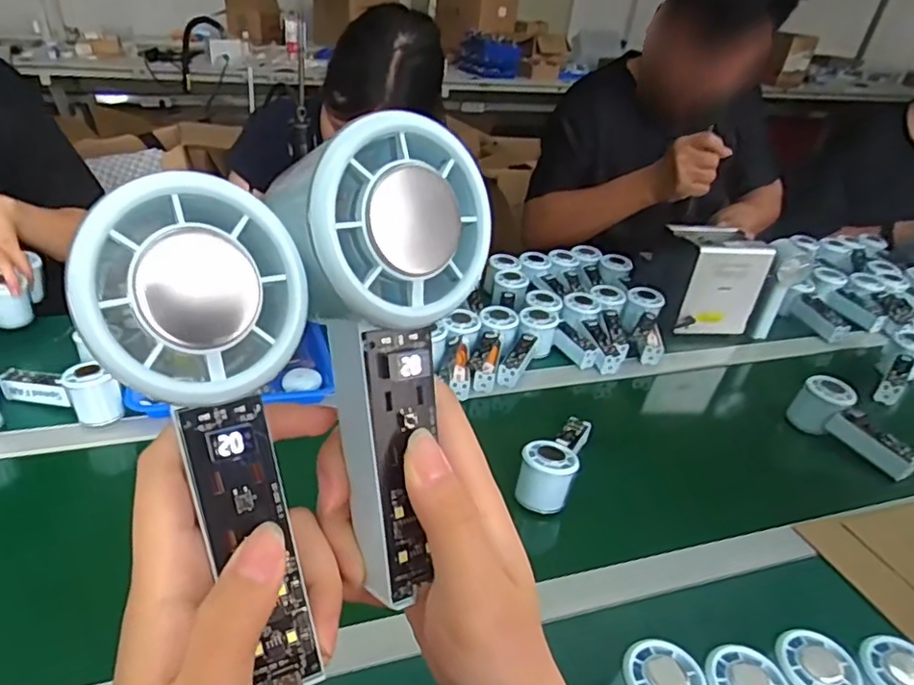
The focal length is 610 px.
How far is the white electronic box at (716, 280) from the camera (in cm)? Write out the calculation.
Opposite edges: (722, 229), (722, 336)
True size ≈ 17.4 cm
Size in pixels = 336 − 229 = 107 px
Distance = focal length × true size / size in pixels = 610 × 17.4 / 107 = 99.2 cm
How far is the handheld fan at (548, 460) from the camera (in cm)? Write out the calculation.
Opposite edges: (571, 416), (539, 515)
True size ≈ 11.7 cm
Size in pixels = √((571 − 539)² + (515 − 416)²) = 104 px
Distance = focal length × true size / size in pixels = 610 × 11.7 / 104 = 68.6 cm
